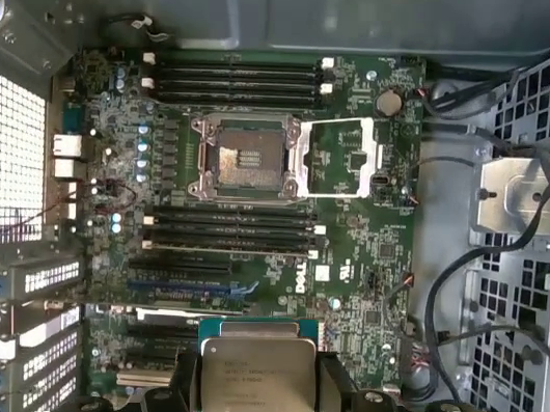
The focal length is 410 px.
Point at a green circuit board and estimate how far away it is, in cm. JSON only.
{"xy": [226, 218], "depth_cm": 35.6}
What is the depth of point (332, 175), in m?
0.351
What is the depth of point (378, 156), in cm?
31.0
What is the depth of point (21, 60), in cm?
27.4
